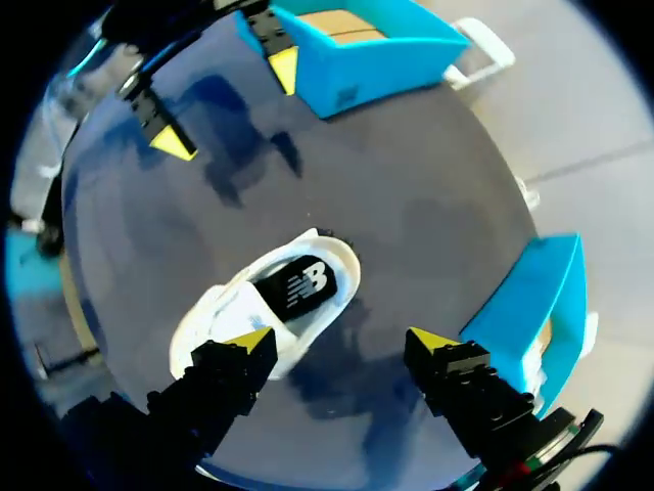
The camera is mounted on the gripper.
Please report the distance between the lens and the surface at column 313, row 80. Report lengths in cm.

The surface at column 313, row 80 sits about 21.6 centimeters away.

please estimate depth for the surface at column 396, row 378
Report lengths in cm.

Somewhere near 29.0 centimeters.

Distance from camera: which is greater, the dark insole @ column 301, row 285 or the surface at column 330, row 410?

The surface at column 330, row 410 is deeper.

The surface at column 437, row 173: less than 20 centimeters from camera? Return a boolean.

False

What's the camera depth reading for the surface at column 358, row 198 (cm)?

The camera is 28.6 centimeters from the surface at column 358, row 198.

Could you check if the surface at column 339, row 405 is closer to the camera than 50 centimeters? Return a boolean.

True

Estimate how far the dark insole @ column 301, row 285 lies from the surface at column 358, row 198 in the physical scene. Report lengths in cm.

About 13.9 centimeters.

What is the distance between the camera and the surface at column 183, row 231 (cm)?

Around 24.3 centimeters.

